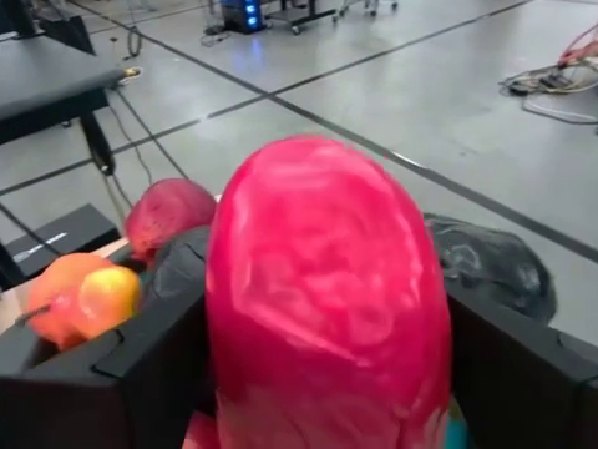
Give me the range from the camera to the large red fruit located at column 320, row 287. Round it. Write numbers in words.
Seven centimetres
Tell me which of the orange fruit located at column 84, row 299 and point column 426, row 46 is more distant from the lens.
Point column 426, row 46
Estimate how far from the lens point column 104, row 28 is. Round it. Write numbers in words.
Four hundred sixty-nine centimetres
